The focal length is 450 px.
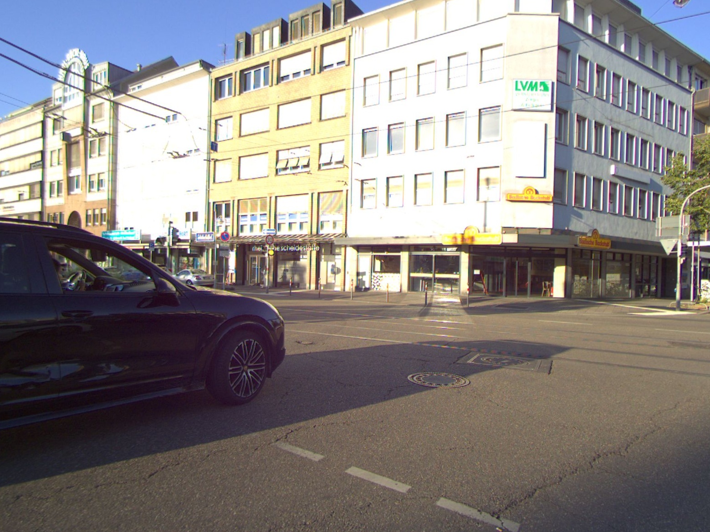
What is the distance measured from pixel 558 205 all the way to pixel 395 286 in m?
9.65

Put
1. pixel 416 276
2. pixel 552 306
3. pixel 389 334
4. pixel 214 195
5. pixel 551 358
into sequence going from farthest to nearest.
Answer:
1. pixel 214 195
2. pixel 416 276
3. pixel 552 306
4. pixel 389 334
5. pixel 551 358

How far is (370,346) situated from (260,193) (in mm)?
26092

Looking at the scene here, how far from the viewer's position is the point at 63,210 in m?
45.9

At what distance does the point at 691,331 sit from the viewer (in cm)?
1146

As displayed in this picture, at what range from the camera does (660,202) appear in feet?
84.3

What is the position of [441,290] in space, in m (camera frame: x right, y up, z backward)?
(4.82, -1.33, -25.14)

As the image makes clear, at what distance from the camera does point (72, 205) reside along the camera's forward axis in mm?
45189

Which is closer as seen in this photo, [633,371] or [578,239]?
[633,371]

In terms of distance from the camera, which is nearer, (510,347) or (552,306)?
(510,347)

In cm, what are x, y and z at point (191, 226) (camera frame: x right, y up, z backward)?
(-1340, 312, -3631)

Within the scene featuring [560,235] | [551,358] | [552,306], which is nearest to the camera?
[551,358]

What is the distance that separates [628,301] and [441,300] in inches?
415

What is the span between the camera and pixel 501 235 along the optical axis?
21820 millimetres

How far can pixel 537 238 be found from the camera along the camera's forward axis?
2158 cm

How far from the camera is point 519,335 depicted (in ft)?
32.3

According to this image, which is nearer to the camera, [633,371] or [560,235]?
[633,371]

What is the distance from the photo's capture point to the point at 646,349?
8.77 m

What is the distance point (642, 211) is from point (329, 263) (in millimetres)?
20398

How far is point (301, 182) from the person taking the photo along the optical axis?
30.3 m

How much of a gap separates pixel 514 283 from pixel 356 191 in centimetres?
1110

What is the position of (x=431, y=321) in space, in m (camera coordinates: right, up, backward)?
(2.04, -1.44, -12.06)

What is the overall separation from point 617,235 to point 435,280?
11.1 metres
